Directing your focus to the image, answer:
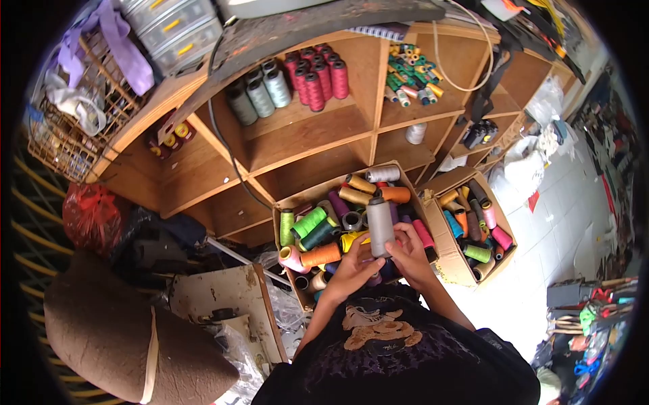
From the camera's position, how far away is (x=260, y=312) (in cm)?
62.1

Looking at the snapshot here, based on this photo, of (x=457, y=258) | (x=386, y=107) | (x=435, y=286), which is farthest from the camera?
(x=457, y=258)

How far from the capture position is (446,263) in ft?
2.37

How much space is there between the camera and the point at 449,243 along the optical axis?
628 millimetres

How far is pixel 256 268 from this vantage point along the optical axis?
2.211 ft

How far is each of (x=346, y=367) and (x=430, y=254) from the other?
46.0 cm

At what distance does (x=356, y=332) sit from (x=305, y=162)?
2.257 ft

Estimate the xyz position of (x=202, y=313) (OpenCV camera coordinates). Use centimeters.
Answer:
(-49.7, 41.3, 62.4)

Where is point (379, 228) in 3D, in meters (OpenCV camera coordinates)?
(0.091, 0.037, 0.368)

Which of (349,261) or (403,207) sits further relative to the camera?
(403,207)

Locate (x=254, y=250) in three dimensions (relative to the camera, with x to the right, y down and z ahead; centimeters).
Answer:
(-45.1, 25.7, 117.8)

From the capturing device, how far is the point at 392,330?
266 mm

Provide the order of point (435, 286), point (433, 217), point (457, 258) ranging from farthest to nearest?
point (433, 217) > point (457, 258) > point (435, 286)

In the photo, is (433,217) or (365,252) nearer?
(365,252)

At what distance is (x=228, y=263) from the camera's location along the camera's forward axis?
101.5cm

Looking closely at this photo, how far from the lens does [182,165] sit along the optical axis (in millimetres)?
521

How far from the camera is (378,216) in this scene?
36.8 centimetres

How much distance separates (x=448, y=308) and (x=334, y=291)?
0.729ft

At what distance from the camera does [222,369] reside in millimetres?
333

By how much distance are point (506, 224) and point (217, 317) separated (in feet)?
3.66

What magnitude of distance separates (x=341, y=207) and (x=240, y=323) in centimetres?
47.9

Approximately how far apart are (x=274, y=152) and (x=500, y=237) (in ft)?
2.88

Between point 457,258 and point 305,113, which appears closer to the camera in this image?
point 305,113
